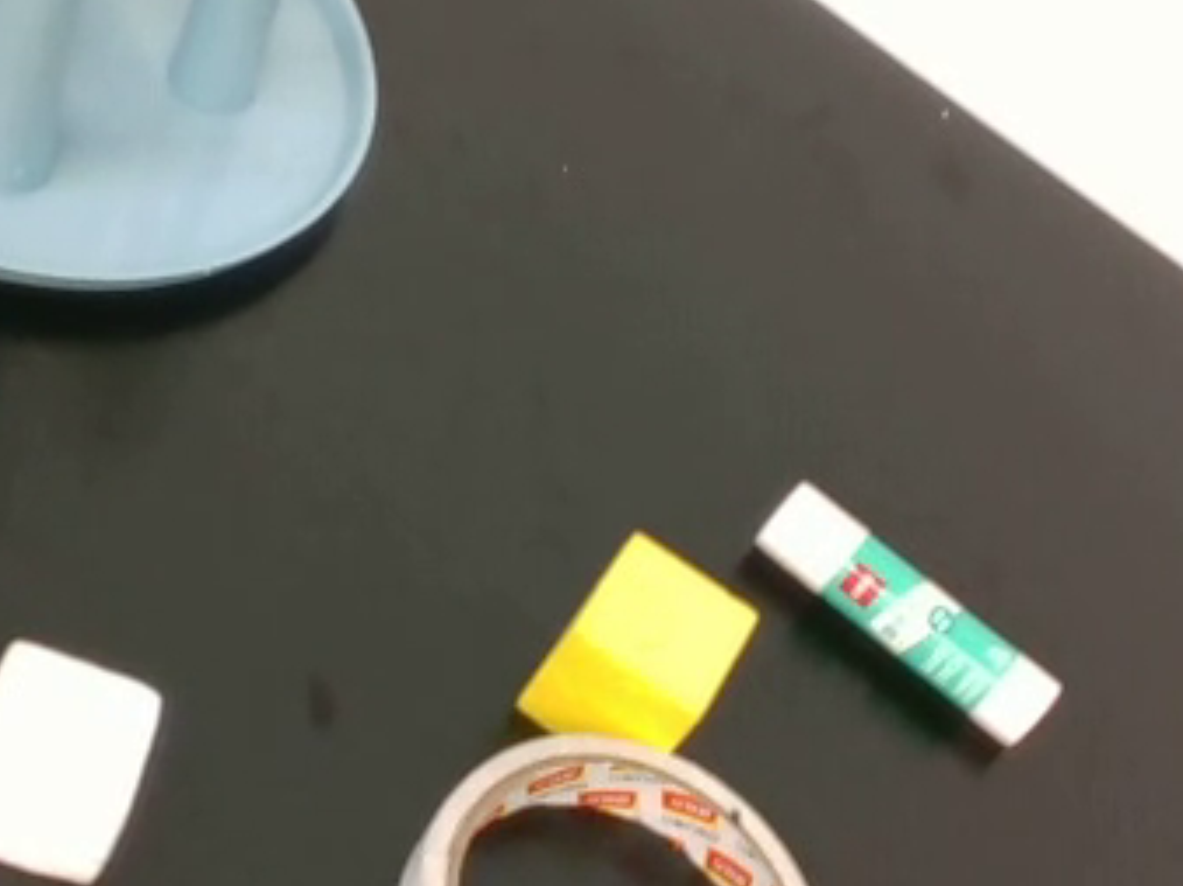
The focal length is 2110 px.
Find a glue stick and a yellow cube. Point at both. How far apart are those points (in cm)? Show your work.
Glue stick: pixel (813, 537), depth ≈ 54.3 cm
Yellow cube: pixel (649, 646), depth ≈ 47.5 cm
Difference in the image plane ≈ 5.6 cm
Depth difference = 54.3 − 47.5 = 6.8 cm
Total distance = √(difference in the image plane² + depth difference²) = √(5.6² + 6.8²) = 8.8 cm
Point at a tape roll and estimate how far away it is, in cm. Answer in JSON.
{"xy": [659, 793], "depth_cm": 48.1}
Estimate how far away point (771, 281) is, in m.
0.62
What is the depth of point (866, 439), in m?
0.59
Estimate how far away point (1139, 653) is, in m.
0.58
